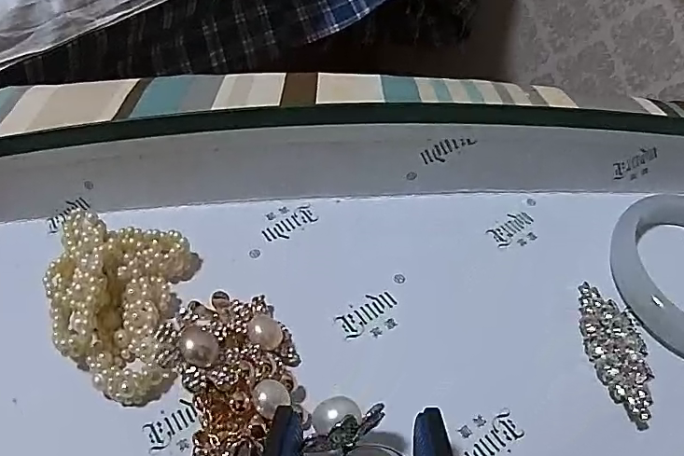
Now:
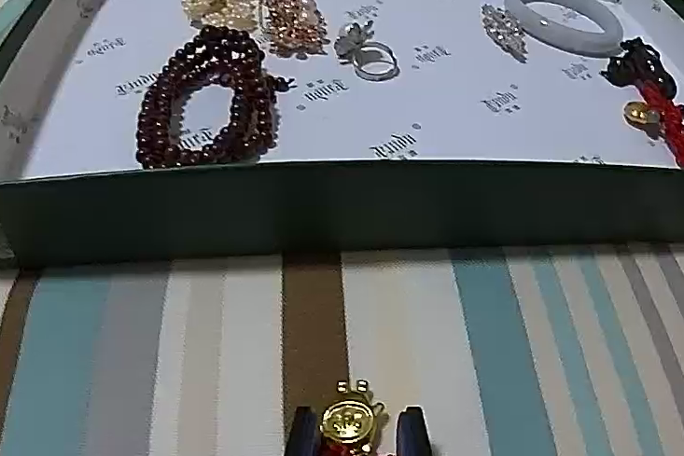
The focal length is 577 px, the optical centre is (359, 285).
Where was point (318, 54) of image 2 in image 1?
out of view
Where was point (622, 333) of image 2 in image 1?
out of view
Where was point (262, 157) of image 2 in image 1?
out of view
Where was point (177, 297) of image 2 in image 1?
out of view
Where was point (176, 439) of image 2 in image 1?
out of view
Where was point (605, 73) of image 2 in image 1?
out of view
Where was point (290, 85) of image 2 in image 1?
out of view
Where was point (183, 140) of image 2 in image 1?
out of view
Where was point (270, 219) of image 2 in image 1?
out of view
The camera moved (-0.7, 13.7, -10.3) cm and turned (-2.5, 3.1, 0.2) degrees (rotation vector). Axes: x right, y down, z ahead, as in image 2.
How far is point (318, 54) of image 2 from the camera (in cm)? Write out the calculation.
In image 1: out of view, so can't triangulate
Depth ≈ 23.4 cm
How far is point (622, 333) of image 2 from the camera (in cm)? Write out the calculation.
In image 1: out of view, so can't triangulate
Depth ≈ 16.0 cm
